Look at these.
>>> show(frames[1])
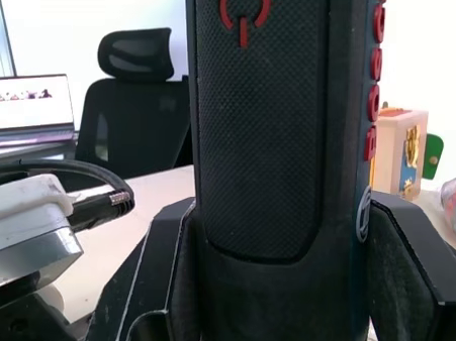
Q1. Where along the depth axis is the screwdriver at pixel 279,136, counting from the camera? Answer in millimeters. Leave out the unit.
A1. 68

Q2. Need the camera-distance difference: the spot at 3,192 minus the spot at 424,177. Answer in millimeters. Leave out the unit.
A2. -563

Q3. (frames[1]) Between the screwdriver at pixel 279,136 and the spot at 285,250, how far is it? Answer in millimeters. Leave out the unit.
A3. 21

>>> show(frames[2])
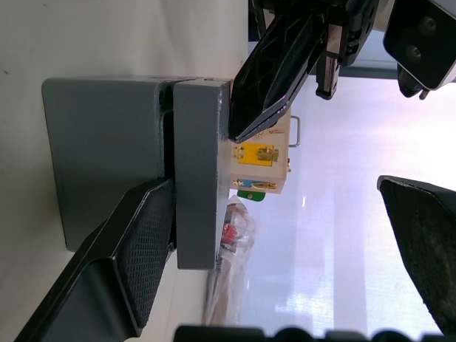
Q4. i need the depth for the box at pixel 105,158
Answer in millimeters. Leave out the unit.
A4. 100

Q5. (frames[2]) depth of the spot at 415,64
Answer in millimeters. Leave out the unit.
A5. 137

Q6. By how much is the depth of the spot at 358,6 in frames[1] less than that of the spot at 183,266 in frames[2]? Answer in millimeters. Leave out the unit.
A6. 50

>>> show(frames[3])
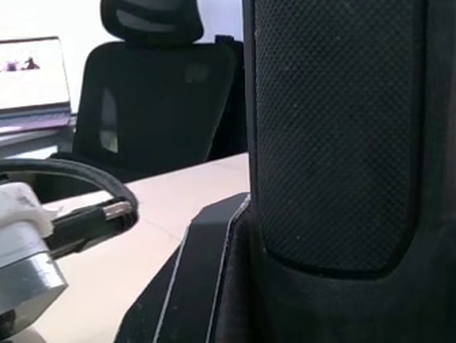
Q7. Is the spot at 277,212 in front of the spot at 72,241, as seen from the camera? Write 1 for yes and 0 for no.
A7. 1

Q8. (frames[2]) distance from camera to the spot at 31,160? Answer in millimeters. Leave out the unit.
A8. 95

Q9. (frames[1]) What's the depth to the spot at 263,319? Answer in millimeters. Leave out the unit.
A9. 77

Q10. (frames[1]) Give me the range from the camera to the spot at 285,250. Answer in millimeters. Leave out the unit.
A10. 72

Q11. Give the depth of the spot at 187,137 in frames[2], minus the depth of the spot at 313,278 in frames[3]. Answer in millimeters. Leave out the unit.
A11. 21

